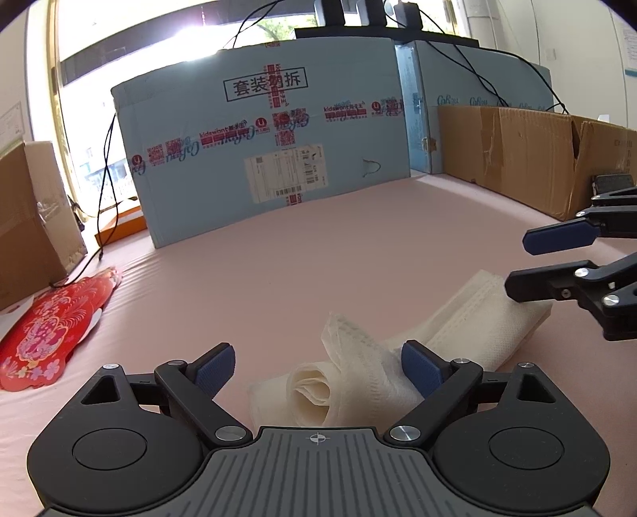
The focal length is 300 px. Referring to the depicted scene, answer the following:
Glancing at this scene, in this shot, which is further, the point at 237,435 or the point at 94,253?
the point at 94,253

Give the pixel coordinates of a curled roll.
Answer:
[311,388]

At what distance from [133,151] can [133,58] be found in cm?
305.7

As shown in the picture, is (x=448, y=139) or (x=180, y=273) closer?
(x=180, y=273)

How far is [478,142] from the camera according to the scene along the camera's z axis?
1.332 ft

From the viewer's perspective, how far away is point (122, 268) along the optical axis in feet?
1.286

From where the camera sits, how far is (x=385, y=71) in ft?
1.395

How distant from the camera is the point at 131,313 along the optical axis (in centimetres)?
27.1

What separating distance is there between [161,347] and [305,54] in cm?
45.6

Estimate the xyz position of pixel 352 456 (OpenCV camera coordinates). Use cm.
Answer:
(0.6, 3.5, 5.0)

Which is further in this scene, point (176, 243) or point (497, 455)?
point (176, 243)

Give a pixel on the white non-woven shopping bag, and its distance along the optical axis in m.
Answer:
[469, 322], 0.151 m

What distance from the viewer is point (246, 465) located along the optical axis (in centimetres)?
4.7

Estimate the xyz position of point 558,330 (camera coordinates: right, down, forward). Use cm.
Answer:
(16.9, 3.9, 15.8)

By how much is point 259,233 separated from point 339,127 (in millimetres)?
227

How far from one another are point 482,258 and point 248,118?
376 mm

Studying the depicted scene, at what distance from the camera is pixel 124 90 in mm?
309

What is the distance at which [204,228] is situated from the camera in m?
0.448

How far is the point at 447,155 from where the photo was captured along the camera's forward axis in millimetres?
513
